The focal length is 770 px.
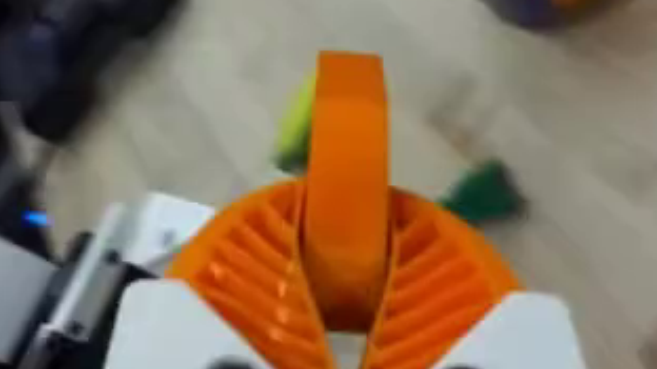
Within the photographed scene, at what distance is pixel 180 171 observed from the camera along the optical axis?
0.713 meters

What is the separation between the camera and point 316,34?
678 mm

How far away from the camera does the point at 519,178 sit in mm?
499

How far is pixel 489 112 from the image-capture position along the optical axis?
1.754 feet

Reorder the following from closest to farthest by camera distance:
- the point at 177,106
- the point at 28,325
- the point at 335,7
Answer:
the point at 28,325
the point at 335,7
the point at 177,106

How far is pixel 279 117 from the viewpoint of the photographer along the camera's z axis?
661 mm

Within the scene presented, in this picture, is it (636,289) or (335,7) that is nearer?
(636,289)

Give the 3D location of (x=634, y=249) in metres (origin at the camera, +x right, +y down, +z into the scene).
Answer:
(0.173, 0.037, 0.435)

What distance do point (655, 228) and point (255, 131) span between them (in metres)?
0.352

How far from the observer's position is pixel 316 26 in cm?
68.3

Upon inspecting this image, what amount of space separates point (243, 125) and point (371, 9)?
0.499 feet

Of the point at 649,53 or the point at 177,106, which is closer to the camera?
the point at 649,53

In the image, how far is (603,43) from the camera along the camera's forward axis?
19.87 inches

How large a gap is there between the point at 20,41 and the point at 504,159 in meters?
0.628

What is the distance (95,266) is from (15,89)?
1.662ft

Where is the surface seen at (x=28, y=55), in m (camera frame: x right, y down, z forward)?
(-0.334, -0.143, 0.855)

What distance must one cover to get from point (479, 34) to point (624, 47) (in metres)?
0.111

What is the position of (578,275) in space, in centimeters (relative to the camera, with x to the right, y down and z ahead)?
(14.5, 5.3, 44.8)

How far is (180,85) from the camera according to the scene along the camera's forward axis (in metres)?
0.771

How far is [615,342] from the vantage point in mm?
419

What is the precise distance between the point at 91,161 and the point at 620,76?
54.1 centimetres

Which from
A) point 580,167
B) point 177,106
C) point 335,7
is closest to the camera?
point 580,167
